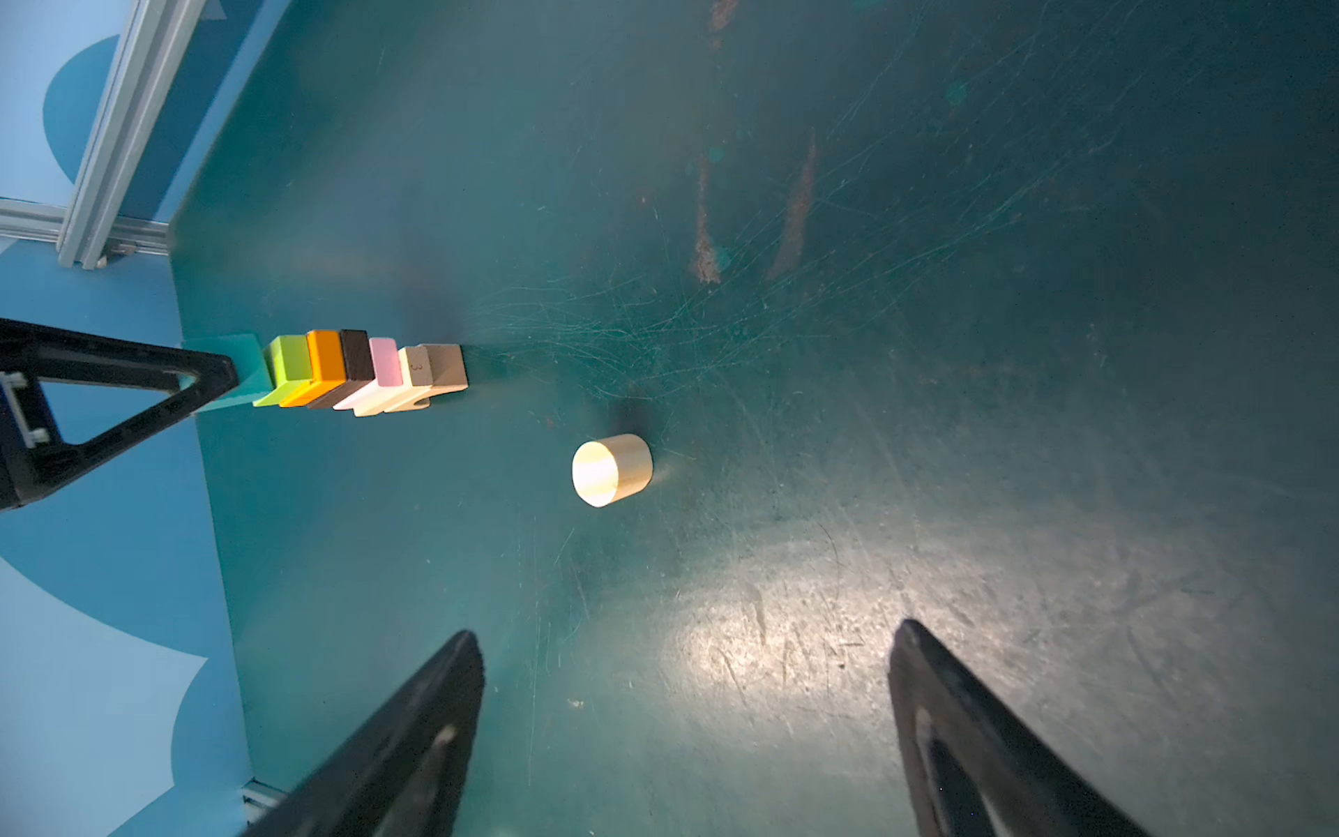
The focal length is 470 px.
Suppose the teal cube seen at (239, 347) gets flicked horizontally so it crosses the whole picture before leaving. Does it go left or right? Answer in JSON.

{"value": "right"}

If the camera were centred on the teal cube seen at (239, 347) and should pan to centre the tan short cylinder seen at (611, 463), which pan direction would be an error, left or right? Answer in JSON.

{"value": "left"}

